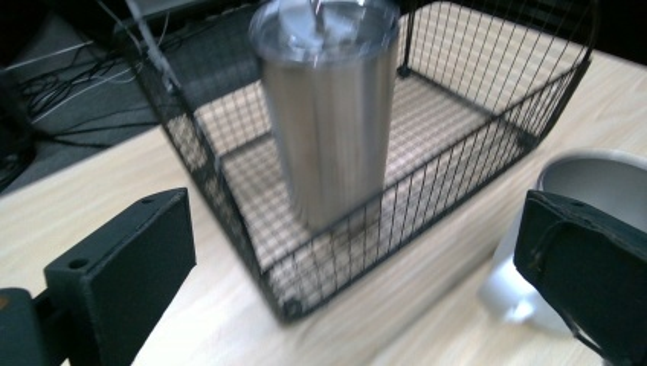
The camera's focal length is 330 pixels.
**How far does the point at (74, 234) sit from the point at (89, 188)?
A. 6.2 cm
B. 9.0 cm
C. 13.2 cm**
A

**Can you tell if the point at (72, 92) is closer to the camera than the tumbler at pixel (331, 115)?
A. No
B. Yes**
A

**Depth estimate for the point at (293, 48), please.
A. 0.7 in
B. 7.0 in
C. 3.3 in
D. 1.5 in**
B

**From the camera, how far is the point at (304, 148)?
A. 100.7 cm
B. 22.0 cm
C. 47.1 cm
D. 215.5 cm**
B

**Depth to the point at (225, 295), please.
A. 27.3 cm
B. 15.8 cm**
A

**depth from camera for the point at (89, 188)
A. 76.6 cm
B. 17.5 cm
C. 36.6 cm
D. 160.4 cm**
C

